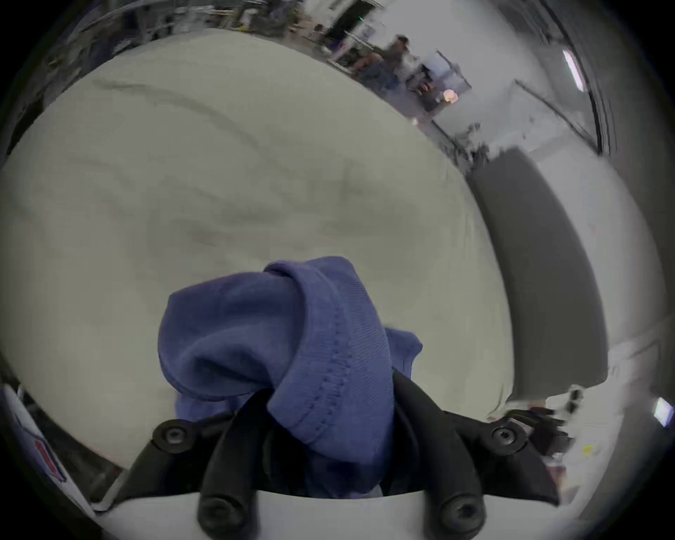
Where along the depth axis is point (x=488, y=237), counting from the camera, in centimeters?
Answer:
Maybe 88.6 centimeters.
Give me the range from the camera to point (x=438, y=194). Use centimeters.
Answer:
Roughly 60.8 centimeters from the viewpoint.
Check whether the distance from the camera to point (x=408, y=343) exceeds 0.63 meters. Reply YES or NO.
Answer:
NO.
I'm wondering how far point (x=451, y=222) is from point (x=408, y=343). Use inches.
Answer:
It's about 19.3 inches.
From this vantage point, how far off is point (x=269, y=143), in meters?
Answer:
It's roughly 0.279 meters from the lens.
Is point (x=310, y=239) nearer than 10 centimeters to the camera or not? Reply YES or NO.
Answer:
NO.
